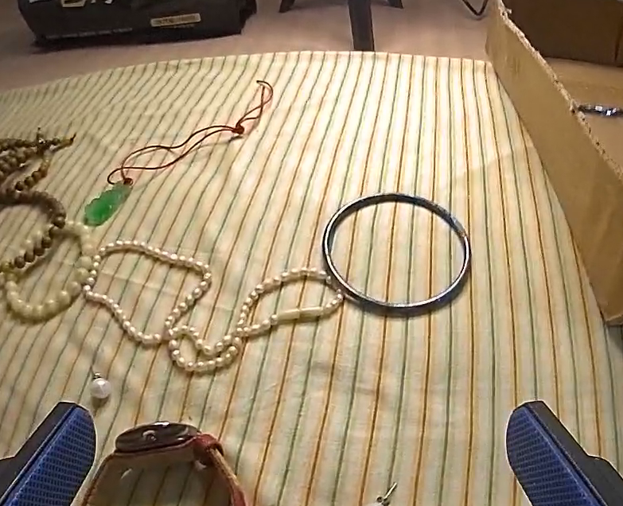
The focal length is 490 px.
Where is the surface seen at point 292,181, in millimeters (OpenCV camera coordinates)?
(-10, -39, 264)

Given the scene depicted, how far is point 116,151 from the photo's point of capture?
29.6 cm

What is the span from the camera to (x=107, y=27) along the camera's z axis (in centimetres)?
39.7

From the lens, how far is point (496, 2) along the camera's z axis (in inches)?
11.11

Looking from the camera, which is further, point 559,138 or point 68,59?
point 68,59

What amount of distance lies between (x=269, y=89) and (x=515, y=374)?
0.240 meters

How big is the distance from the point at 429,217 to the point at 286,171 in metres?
0.083

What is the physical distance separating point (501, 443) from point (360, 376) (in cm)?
6.3

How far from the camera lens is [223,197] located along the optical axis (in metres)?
0.257

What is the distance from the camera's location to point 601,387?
17.7cm

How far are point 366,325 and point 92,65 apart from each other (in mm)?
349

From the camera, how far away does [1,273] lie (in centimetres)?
23.4

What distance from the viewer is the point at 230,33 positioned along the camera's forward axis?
0.404m

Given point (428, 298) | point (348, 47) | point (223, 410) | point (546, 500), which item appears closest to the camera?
point (546, 500)

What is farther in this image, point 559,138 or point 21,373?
point 559,138

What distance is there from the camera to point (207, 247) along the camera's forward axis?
23.6cm

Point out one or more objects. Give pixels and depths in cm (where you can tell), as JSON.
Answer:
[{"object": "black bangle", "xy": [397, 254]}, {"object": "brown wooden bead necklace", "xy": [1, 212]}, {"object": "pearl necklace", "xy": [180, 310]}, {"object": "green pendant", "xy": [105, 208], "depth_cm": 25.7}]

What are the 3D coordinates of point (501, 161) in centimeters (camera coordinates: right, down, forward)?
(11.0, -5.3, 26.6)
